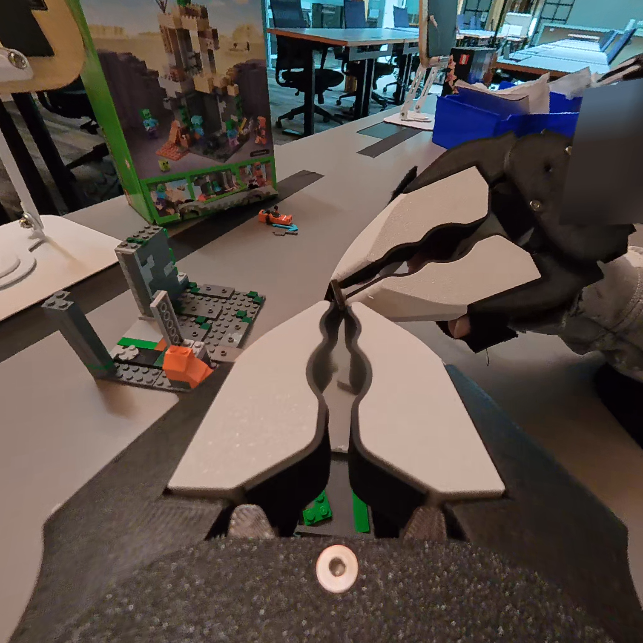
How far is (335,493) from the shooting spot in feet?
0.697

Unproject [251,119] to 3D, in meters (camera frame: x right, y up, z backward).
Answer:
(-0.090, 0.267, -0.471)

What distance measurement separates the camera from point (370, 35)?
3.140 meters

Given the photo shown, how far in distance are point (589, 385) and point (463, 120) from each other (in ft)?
2.414

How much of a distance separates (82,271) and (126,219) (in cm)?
12.9

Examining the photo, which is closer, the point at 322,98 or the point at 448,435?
the point at 448,435

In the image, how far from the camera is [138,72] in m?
0.375

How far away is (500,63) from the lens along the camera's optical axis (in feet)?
7.219

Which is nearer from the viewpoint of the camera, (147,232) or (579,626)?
(579,626)

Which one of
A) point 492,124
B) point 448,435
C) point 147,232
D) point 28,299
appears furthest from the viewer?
point 492,124

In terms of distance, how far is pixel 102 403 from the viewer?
10.27 inches

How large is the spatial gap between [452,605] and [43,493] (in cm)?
25.6

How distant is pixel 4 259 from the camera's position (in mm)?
374

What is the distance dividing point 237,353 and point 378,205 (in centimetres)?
37.4

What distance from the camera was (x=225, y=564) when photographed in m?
0.049

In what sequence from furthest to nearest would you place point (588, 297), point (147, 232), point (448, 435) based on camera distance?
point (147, 232) > point (588, 297) > point (448, 435)

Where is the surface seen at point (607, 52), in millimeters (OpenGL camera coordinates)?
(2990, 2795, -3482)

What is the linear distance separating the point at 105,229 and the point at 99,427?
302 mm

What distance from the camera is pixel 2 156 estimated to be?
36.4 cm

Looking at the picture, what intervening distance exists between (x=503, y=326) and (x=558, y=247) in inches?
1.76

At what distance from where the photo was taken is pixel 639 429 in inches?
9.54

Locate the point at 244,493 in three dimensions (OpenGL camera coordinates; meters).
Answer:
(-0.014, -0.032, -0.063)

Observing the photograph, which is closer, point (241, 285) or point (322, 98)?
point (241, 285)
